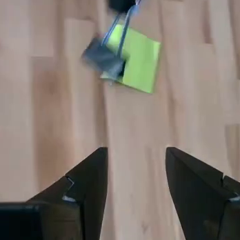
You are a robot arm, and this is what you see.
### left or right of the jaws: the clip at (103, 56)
Left.

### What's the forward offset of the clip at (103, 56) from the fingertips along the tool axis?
About 20.0cm.

